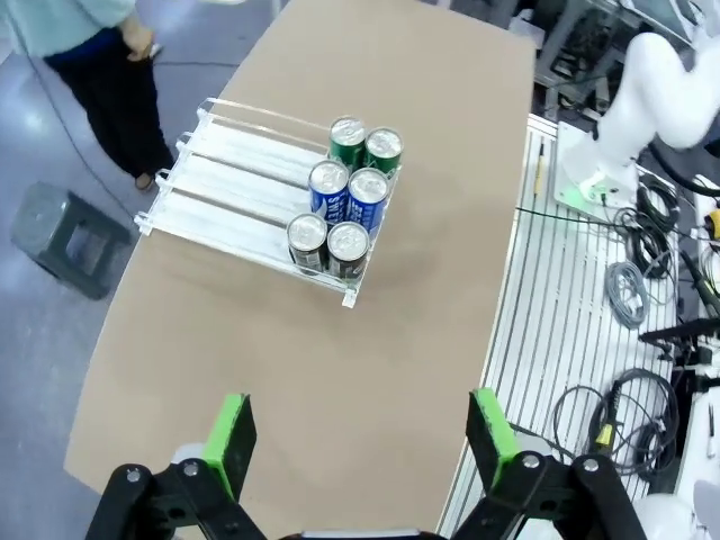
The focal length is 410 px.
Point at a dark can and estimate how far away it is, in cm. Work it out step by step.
Position in the image: (349, 241)
Opposite edges: (329, 250), (368, 250)
Size in the image = 368 - 329 = 39 px
True size ~ 4.9 cm
Distance = focal length * true size / size in the image = 410 * 4.9 / 39 = 51.5 cm
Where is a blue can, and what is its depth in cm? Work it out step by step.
Position in the image: (329, 179)
Opposite edges: (310, 190), (347, 193)
Size in the image = sqrt((347 - 310)**2 + (193 - 190)**2) = 37 px
True size ~ 4.8 cm
Distance = focal length * true size / size in the image = 410 * 4.8 / 37 = 53.2 cm
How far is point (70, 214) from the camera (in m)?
1.15
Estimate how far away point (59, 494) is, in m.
1.17
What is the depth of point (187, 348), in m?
0.57
